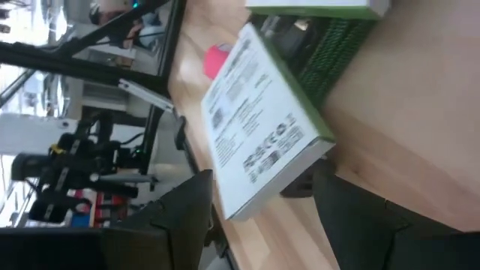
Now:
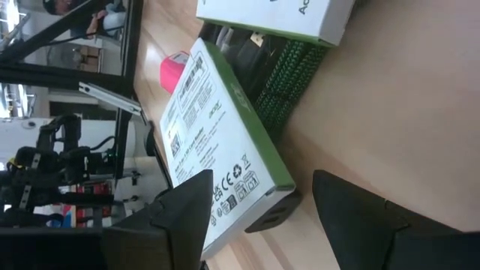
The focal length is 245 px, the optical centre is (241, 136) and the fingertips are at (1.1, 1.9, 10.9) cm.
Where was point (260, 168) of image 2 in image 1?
[305, 122]
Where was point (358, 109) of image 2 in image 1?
[399, 80]
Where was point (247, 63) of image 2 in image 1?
[290, 46]
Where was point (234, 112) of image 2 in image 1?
[280, 79]
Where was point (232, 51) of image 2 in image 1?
[276, 37]
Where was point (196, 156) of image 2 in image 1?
[239, 124]
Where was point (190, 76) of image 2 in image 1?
[237, 56]
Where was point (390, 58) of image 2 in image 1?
[433, 31]
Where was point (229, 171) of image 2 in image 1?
[273, 131]
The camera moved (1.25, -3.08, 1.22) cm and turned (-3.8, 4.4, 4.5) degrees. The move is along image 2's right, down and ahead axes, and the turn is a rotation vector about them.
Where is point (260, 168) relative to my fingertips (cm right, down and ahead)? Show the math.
Match in image 1: (305, 122)
Lens distortion: small
Without the rotation = (305, 122) rotated by (3.8, -4.4, -4.5) degrees = (284, 102)
Parallax in y = 102 - 168 = -66 px
Pixels from centre = 102 - 136 = -34 px
Depth = (focal length * move down - pixels from centre * move ahead) / parallax = (245 * (-3.08) - (-34) * 1.22) / (-66) = (-754.6 - (-41.48)) / (-66) = -713.12 / (-66) = 10.8 cm
Right of the camera = (x - centre x) * depth / focal length = (260 - 241) * 10.8 / 245 = 0.8 cm
Down from the camera = (y - centre y) * depth / focal length = (168 - 136) * 10.8 / 245 = 1.4 cm
Offset = (right, down, depth) - fingertips = (0.8, 1.4, 10.8) - (1.1, 1.9, 10.9) = (-0.3, -0.5, -0.1) cm
Would closing now pinch that exact spot? yes
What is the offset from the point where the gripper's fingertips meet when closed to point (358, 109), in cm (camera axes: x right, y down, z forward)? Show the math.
Match in image 1: (399, 80)
Lens distortion: small
Without the rotation = (399, 80) rotated by (3.8, -4.4, -4.5) degrees = (371, 54)
Parallax in y = 54 - 109 = -55 px
Pixels from centre = 54 - 136 = -82 px
Depth = (focal length * move down - pixels from centre * move ahead) / parallax = (245 * (-3.08) - (-82) * 1.22) / (-55) = (-754.6 - (-100.04)) / (-55) = -654.56 / (-55) = 11.9 cm
Right of the camera = (x - centre x) * depth / focal length = (358 - 241) * 11.9 / 245 = 5.7 cm
Down from the camera = (y - centre y) * depth / focal length = (109 - 136) * 11.9 / 245 = -1.3 cm
Offset = (right, down, depth) - fingertips = (5.7, -1.3, 11.9) - (1.1, 1.9, 10.9) = (4.6, -3.2, 1.0) cm
Would closing now pinch that exact spot? no
